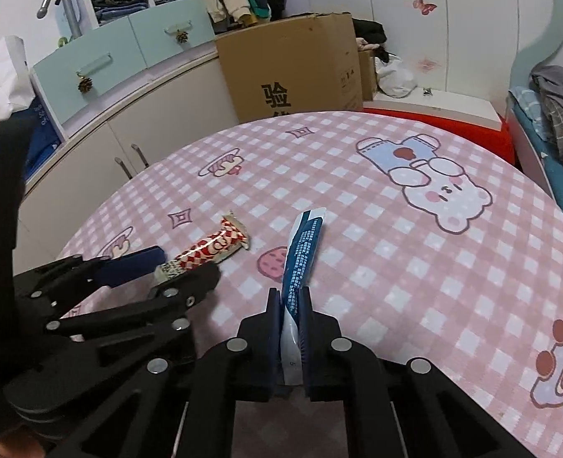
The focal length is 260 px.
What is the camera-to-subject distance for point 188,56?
0.812m

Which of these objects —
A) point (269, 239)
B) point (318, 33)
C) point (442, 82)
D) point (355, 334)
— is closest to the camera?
point (355, 334)

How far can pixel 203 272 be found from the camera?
0.147 m

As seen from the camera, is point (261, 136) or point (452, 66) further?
point (452, 66)

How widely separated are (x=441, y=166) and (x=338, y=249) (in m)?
0.127

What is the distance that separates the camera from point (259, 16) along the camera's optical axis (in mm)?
831

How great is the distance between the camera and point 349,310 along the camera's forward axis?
0.424 feet

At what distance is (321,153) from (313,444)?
22.9 centimetres

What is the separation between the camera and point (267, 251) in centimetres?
17.0

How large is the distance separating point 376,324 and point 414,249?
2.15 inches

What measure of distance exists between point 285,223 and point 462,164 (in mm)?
168

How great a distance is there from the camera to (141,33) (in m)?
0.601

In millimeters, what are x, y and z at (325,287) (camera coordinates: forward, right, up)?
(142, 25, -33)

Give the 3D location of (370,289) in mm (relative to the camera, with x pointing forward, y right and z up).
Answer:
(134, 49, -34)

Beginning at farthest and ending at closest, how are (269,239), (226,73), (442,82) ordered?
(442,82) → (226,73) → (269,239)

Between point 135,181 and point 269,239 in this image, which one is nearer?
point 269,239

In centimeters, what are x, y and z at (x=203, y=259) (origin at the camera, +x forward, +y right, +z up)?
(16.6, -5.2, -2.0)

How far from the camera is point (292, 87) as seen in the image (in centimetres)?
79.3

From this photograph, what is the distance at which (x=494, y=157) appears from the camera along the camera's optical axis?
0.590 feet

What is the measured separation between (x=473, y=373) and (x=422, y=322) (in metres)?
0.042

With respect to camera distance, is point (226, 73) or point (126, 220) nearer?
point (126, 220)

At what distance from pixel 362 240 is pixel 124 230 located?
0.746ft

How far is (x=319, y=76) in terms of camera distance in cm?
72.1
